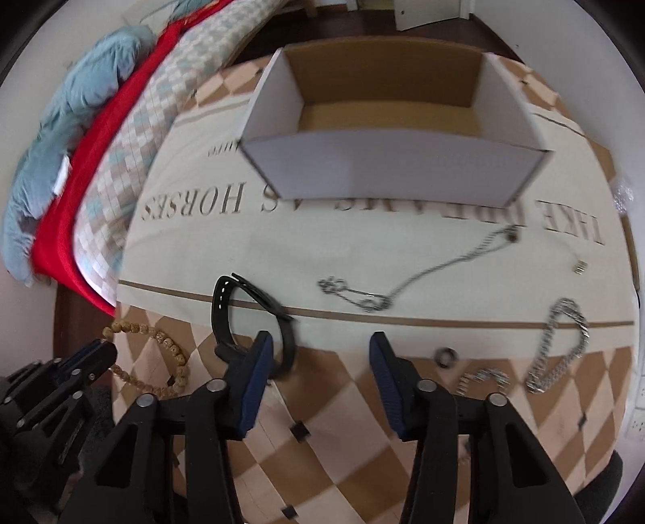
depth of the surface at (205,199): 21 cm.
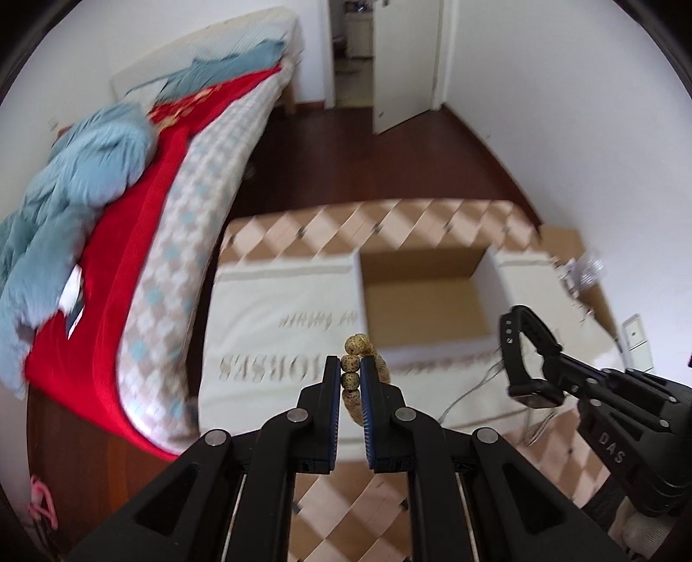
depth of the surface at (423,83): 143 cm.
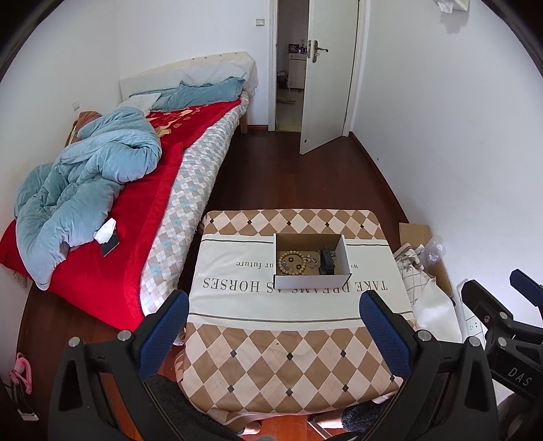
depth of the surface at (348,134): 216 cm.
